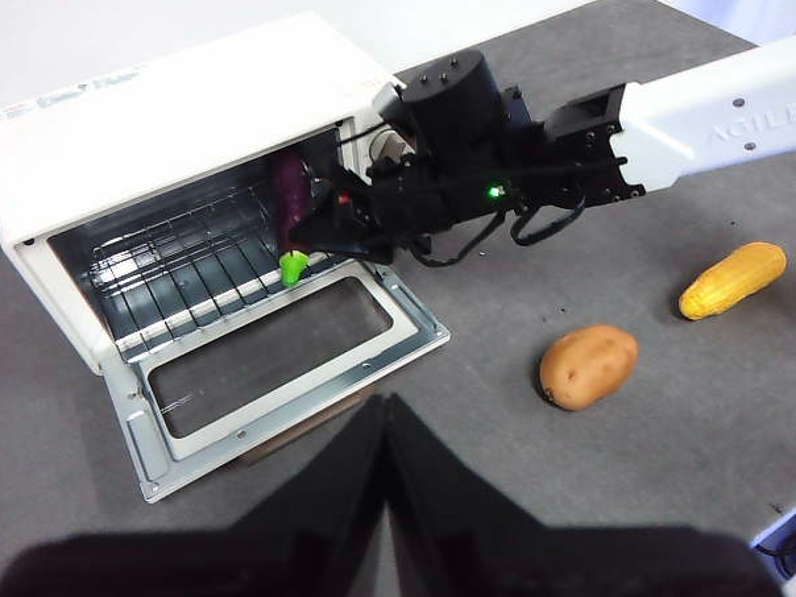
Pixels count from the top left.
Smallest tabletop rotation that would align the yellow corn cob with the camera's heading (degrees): 61
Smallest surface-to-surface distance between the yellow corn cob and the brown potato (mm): 94
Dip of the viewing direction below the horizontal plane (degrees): 50
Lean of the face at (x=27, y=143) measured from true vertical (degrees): 90
